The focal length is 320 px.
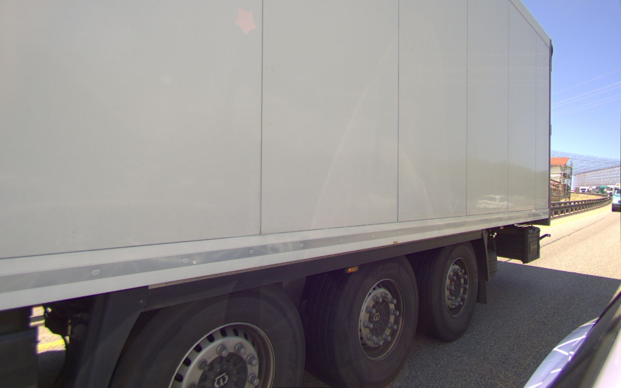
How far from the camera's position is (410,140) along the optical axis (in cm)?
252

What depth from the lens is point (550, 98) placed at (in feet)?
17.2

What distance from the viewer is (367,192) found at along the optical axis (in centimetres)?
188

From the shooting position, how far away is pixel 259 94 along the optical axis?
132 centimetres

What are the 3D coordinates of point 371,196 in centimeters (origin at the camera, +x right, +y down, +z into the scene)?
(42, 4, 206)

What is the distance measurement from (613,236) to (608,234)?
0.60m

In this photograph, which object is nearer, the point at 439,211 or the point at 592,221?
the point at 439,211

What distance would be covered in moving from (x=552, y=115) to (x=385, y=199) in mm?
4932

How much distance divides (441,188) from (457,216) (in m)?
0.37

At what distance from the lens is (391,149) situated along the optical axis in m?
2.22

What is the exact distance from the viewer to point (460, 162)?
3069 mm

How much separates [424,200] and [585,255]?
7723 millimetres

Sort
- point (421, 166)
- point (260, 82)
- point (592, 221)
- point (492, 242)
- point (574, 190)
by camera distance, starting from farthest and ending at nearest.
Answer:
point (574, 190), point (592, 221), point (492, 242), point (421, 166), point (260, 82)

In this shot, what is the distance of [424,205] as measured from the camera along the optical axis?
8.80 feet

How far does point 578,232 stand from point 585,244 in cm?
390

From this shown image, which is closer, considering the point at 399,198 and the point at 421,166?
the point at 399,198

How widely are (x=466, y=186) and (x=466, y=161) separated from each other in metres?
0.24

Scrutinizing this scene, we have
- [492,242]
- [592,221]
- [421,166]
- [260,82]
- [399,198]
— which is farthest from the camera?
[592,221]

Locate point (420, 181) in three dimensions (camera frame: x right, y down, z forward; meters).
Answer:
(0.95, -0.07, 2.65)

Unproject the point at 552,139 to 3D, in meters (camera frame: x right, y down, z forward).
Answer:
(4.07, -0.81, 5.30)

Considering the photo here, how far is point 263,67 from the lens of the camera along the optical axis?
4.49ft

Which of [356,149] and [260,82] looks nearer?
[260,82]

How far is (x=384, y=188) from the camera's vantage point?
2.32 metres
